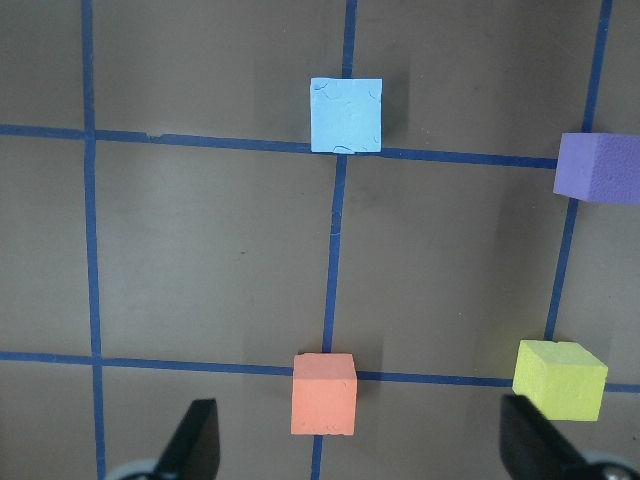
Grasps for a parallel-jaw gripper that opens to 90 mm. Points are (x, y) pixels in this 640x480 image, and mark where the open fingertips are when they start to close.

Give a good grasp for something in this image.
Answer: [[548, 414], [570, 338]]

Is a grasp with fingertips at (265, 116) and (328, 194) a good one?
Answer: No

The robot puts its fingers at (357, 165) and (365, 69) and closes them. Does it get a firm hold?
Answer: Yes

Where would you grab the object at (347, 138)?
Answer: [[300, 118], [388, 117]]

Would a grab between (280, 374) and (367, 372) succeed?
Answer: Yes

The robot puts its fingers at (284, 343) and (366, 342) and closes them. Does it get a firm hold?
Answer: No

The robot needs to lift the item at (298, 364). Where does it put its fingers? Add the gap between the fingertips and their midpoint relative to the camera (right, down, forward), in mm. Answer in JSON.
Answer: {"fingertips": [[283, 389], [364, 391]], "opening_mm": 83, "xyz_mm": [-2, 158, 474]}

